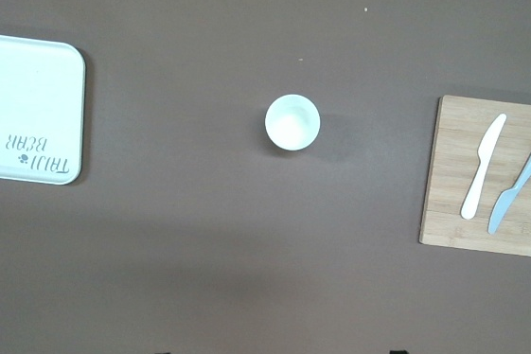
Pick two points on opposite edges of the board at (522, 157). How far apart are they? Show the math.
Actual size ≈ 23.7 cm
Opposite edges: (512, 253), (529, 105)
Size in the image = √((529 − 512)² + (253 − 105)²) = 149 px
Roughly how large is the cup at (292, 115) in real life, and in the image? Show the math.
Actual size ≈ 7.6 cm
Opposite edges: (292, 95), (292, 150)
Size in the image = 150 − 95 = 55 px
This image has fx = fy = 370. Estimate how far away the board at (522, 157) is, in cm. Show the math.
Depth = focal length × actual size ÷ size in the image = 370 × 23.7 ÷ 149 = 58.9 cm
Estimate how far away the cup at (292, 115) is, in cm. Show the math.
Depth = focal length × actual size ÷ size in the image = 370 × 7.6 ÷ 55 = 51.1 cm
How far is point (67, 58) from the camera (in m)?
0.574
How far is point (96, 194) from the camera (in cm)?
60.1
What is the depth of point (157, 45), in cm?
57.6
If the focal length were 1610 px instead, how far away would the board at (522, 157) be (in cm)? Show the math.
Depth = focal length × actual size ÷ size in the image = 1610 × 23.7 ÷ 149 = 256.1 cm
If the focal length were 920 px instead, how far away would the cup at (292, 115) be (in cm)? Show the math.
Depth = focal length × actual size ÷ size in the image = 920 × 7.6 ÷ 55 = 127.1 cm
